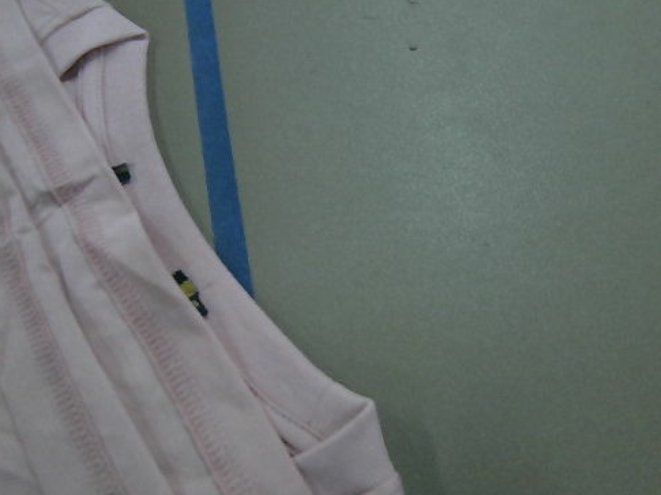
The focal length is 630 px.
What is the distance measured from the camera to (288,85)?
0.222 m

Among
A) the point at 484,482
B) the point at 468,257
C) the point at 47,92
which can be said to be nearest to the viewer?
the point at 484,482

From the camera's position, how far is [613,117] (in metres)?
0.215

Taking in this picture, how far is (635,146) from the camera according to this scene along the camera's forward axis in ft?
0.692

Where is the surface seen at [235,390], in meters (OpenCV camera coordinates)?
(-0.027, 0.041, 0.179)

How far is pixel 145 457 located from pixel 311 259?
0.075 meters

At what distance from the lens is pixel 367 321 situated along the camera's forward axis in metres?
0.188

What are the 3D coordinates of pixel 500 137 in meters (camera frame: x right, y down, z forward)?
(0.057, -0.037, 0.213)

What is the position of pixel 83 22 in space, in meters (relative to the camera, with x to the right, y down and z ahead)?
(-0.092, -0.084, 0.232)

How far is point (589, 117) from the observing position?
215 millimetres

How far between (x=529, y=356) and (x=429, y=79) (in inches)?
3.96

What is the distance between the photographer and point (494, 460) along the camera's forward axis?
17.2 centimetres

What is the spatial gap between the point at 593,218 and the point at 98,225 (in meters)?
0.157

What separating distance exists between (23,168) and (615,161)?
0.196m

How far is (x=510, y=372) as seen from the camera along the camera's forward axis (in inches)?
7.16

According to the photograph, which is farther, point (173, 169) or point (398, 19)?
point (398, 19)

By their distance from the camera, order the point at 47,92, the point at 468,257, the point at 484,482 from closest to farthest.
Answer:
the point at 484,482, the point at 468,257, the point at 47,92

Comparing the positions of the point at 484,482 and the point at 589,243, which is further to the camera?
the point at 589,243

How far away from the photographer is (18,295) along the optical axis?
19.1 cm

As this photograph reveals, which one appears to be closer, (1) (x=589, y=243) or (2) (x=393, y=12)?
(1) (x=589, y=243)

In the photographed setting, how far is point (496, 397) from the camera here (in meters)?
0.179

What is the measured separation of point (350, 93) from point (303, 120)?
0.020 meters
